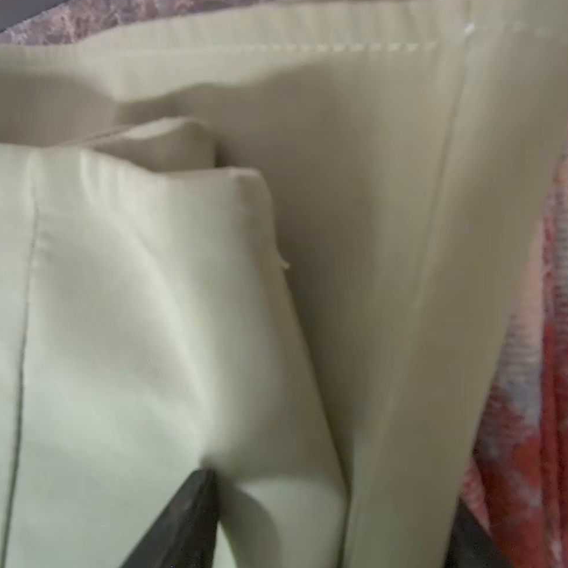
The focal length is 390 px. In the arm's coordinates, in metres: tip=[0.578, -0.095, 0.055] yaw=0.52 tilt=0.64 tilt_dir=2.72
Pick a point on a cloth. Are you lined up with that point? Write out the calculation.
Cloth: at (534, 483)
Going straight down, the gripper lands at: (355, 434)
Offset right in the picture ≈ 0.049 m
Offset up in the picture ≈ 0.005 m (measured in the arm's xy plane; from this camera angle, the point appears below the landing spot)
Picture right, in the arm's axes = (cos(yaw), sin(yaw)) = (cos(0.52), sin(0.52)) = (0.868, 0.497)
Picture up, in the arm's axes = (-sin(yaw), cos(yaw)) = (-0.497, 0.868)
Move = offset right * picture right + offset up * picture up = 0.049 * (0.868, 0.497) + 0.005 * (-0.497, 0.868) = (0.040, 0.029) m
Target = tip + move = (0.578, -0.095) + (0.040, 0.029) = (0.618, -0.066) m
Length of the move = sqrt(0.040^2 + 0.029^2) = 0.049 m
Lined up (within 0.02 m)? 0.049 >= 0.02, so no
